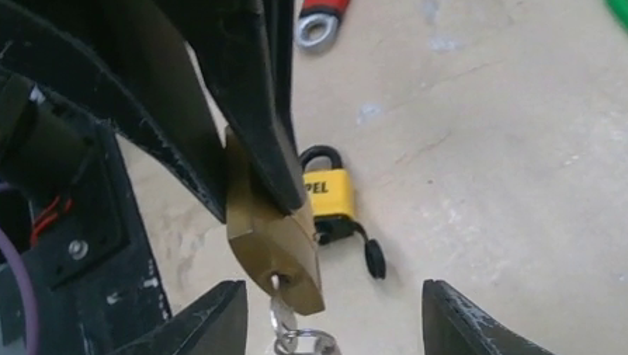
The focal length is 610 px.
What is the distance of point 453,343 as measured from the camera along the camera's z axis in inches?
4.08

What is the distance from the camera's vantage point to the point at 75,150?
1.564 feet

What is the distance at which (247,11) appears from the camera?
129 mm

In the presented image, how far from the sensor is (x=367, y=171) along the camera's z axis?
1.286 feet

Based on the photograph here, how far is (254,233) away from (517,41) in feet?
0.932

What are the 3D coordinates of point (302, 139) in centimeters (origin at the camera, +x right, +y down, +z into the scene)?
(-0.7, -2.6, 42.7)

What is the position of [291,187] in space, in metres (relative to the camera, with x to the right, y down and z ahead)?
(-0.007, 0.003, 0.183)

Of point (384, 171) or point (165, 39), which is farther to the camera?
point (384, 171)

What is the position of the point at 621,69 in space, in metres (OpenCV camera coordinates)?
(0.181, -0.064, 0.352)

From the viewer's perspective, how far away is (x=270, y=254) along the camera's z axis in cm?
17.9

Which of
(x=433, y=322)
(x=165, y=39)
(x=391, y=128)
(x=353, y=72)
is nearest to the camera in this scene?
(x=433, y=322)

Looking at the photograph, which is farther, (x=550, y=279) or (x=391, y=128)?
(x=391, y=128)

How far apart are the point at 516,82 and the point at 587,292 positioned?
0.459 feet

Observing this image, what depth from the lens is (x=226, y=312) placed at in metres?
0.120

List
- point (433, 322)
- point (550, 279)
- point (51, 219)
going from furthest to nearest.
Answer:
1. point (51, 219)
2. point (550, 279)
3. point (433, 322)

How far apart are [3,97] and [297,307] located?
0.299 meters

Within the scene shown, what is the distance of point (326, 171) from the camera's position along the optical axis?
14.76 inches

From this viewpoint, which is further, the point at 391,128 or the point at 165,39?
the point at 391,128

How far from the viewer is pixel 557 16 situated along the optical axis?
0.387 metres

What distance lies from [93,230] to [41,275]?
53mm

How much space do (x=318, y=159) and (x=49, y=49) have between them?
11.33 inches

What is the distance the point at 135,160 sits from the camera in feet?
1.593

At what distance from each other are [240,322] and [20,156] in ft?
1.181
